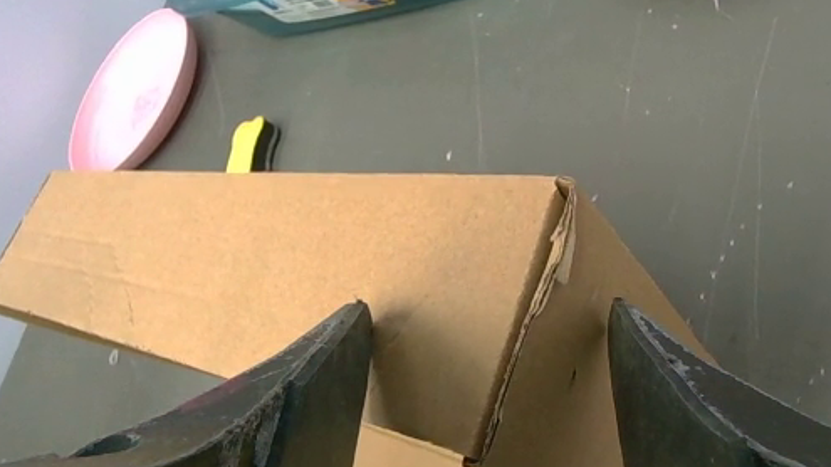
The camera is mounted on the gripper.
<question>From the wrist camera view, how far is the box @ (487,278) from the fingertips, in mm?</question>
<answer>The box @ (487,278) is 15 mm away.</answer>
